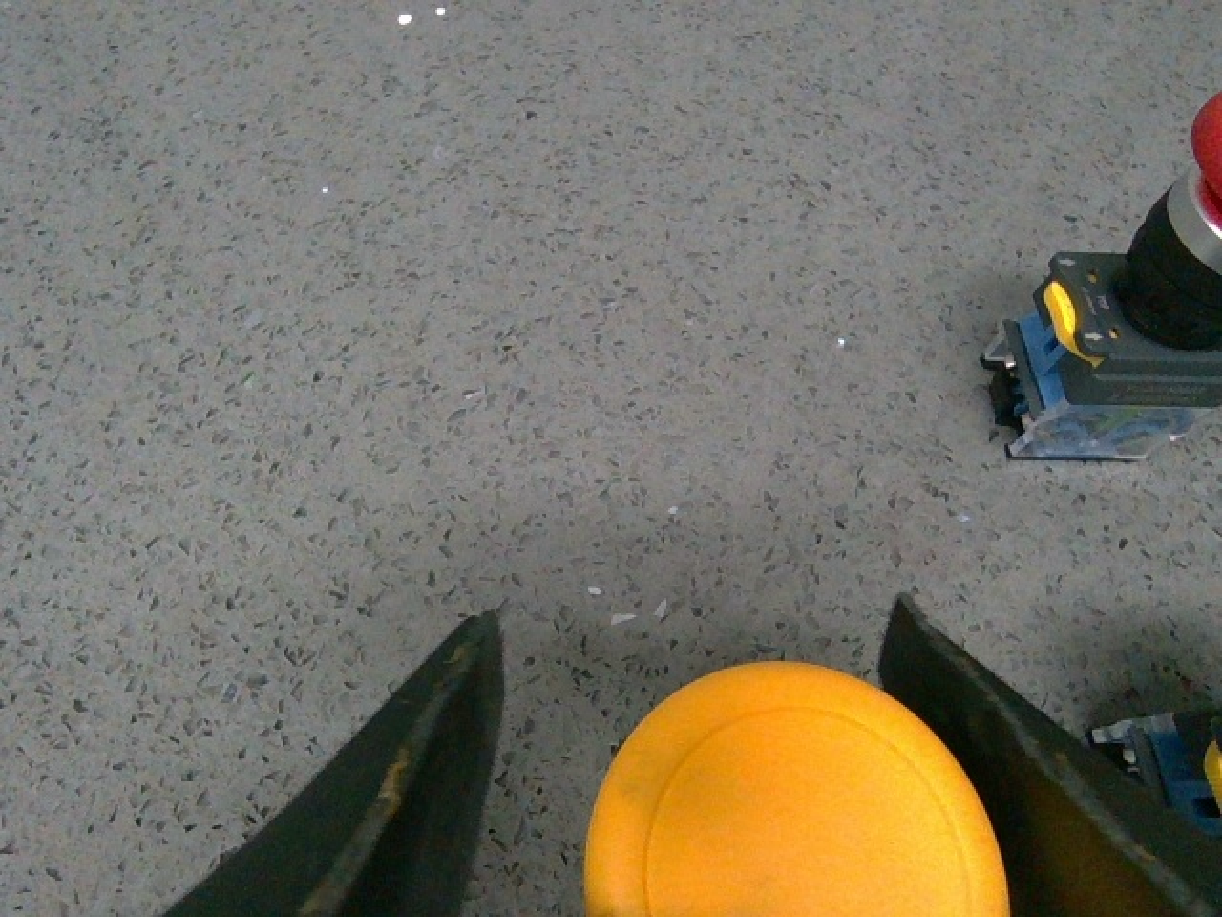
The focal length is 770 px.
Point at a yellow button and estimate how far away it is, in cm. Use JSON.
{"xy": [783, 788], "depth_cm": 6.8}
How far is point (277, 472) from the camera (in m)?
0.164
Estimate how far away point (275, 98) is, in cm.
21.9
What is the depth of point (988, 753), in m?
0.077
